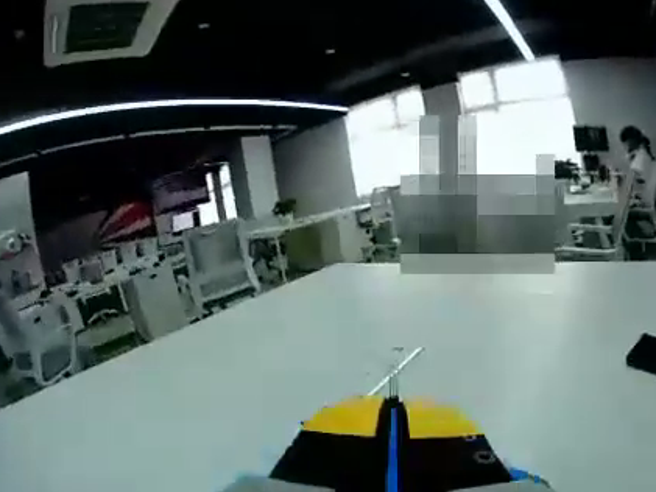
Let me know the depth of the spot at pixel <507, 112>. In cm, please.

The depth is 381.7 cm.

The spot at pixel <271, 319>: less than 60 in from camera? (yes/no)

yes

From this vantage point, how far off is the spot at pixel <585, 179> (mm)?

Its depth is about 2371 mm.

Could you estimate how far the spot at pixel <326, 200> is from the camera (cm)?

Around 603.5 cm.

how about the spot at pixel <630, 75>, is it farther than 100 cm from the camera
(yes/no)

yes

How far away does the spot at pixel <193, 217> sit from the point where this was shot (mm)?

That's 3010 mm.

